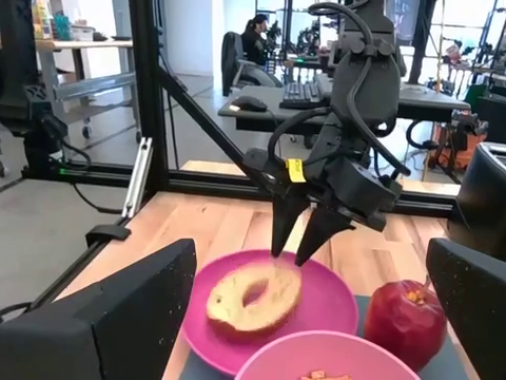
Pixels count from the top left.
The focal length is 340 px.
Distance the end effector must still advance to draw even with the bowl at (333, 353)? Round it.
12 cm forward.
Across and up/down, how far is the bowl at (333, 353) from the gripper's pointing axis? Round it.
3 cm right, 17 cm down.
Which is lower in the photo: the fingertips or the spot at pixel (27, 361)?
The spot at pixel (27, 361).
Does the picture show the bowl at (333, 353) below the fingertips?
Yes.
